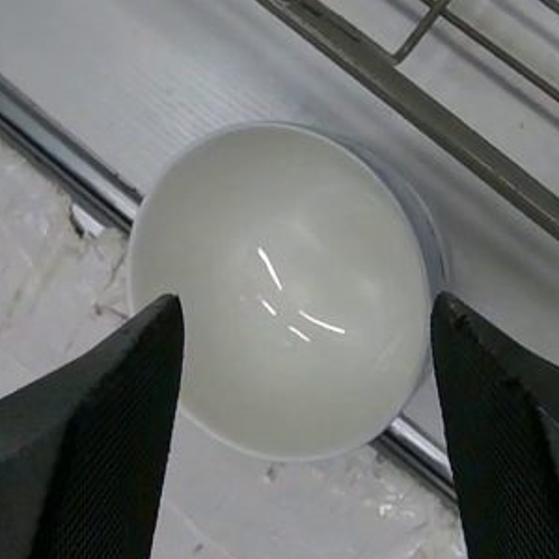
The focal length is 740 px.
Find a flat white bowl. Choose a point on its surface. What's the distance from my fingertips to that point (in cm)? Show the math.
Where the fingertips would meet: at (308, 293), depth ≈ 14.9 cm
Flat white bowl: at (284, 287), depth ≈ 32.1 cm
Forward = object depth - fingertip depth = 32.1 - 14.9 = 17.2 cm
Right of the fingertips ≈ -1.2 cm
Down from the fingertips ≈ 1.8 cm
Straight-line distance = √(forward² + right² + down²) = √(17.2² + (-1.2)² + 1.8²) = 17.3 cm
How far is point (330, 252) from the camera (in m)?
0.323
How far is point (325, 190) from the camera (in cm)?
31.5
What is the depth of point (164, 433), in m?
0.130
